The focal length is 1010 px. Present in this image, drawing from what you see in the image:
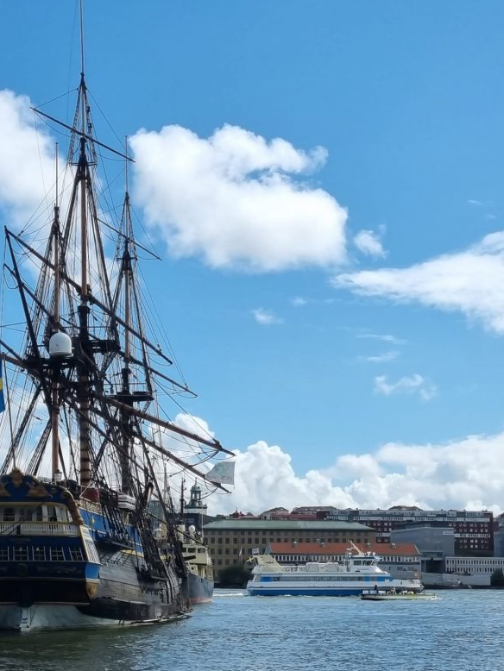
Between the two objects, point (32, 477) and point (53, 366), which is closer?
point (32, 477)

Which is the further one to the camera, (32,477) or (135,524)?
(135,524)

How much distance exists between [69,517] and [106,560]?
5.60m

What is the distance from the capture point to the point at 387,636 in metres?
69.0

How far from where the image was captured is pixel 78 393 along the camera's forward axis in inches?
3008

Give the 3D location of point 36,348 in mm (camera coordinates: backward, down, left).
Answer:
(-73762, 1000, 15861)

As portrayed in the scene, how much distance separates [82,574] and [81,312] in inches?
1097

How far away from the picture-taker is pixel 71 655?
4637 centimetres

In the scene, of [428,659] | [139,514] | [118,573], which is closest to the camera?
[428,659]

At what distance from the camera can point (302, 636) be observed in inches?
2673

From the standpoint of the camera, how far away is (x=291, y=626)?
259 feet

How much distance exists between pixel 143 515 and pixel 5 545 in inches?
890

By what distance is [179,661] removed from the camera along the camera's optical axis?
4821 centimetres

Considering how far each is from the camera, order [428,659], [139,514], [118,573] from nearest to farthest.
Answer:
[428,659], [118,573], [139,514]

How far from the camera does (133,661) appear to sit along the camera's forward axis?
46.3 meters

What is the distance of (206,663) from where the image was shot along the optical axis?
48118mm

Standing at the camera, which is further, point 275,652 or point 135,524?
point 135,524

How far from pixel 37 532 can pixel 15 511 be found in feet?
6.75

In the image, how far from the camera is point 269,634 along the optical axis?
70.0 m

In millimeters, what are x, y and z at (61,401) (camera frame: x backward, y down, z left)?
(-75569, 4988, 14338)

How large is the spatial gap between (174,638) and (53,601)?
8604 mm

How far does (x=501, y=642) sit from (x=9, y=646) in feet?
107

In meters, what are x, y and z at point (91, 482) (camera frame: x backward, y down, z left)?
(-75.25, 11.02, 11.99)
